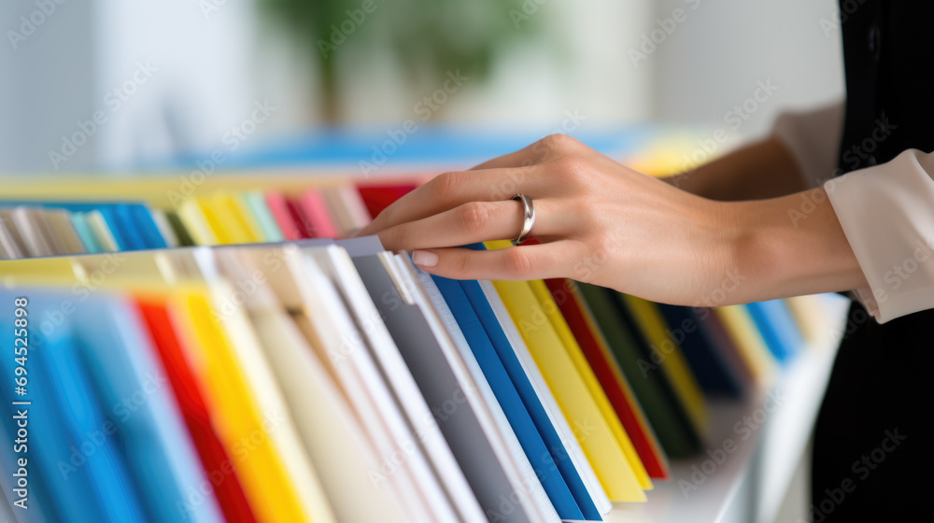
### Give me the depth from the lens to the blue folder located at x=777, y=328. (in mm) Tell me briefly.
It's about 576 mm away.

